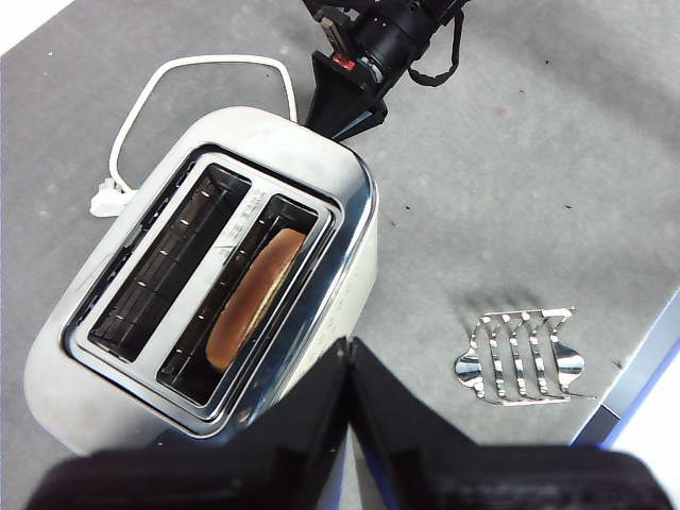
1. Guess how far the rack seen at (520, 356) is from the lens.
Somewhere near 18.1 in.
2. The rack seen at (520, 356) from the spot at pixel (51, 33), distance?
Around 27.0 in, point to point.
3. ok so the spot at pixel (94, 412) and the spot at pixel (269, 28), which one is further away from the camera in this shot
That's the spot at pixel (269, 28).
4. Distance of the spot at pixel (652, 100) from the lens?
It's roughly 21.6 in from the lens.
5. What's the z-distance of the spot at pixel (101, 264) from the camera?
About 12.6 in.
6. Can you tell if the spot at pixel (160, 69) is more than 9.4 in away from the camera? True or false?
true
7. How far back from the lens is the spot at pixel (51, 33)?
I'd say 24.5 in.
